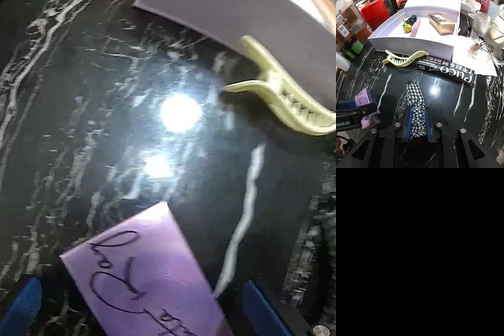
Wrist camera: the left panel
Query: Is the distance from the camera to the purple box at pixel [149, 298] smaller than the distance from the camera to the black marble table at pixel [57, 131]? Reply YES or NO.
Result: YES.
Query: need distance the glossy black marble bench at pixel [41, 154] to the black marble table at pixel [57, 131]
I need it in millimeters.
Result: 14 millimeters.
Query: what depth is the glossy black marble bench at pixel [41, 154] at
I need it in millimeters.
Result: 114 millimeters.
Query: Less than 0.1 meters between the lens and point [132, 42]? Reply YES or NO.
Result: NO.
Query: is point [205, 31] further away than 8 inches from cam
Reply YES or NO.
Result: NO.
